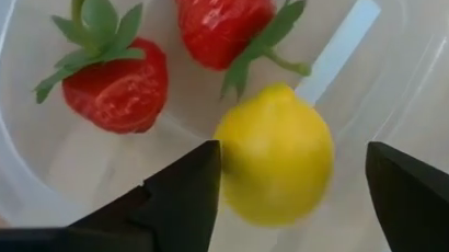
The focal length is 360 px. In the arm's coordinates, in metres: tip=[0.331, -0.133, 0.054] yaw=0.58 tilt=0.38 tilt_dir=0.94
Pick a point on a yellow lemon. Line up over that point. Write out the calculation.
Yellow lemon: at (274, 155)
Spot straight below the gripper: (295, 156)
Offset right in the image ≈ -0.007 m
Offset up in the image ≈ 0.002 m
Image right, in the arm's axes = (cos(yaw), sin(yaw)) = (cos(0.58), sin(0.58)) = (0.836, 0.548)
Image up, in the arm's axes = (-sin(yaw), cos(yaw)) = (-0.548, 0.836)
Move = offset right × image right + offset up × image up = -0.007 × (0.836, 0.548) + 0.002 × (-0.548, 0.836) = (-0.007, -0.002) m
Target = tip + move = (0.331, -0.133) + (-0.007, -0.002) = (0.324, -0.135) m
Distance to move = √((-0.007)² + (-0.002)²) = 0.007 m
Lined up before the move (within 0.02 m)? 0.007 < 0.02, so yes
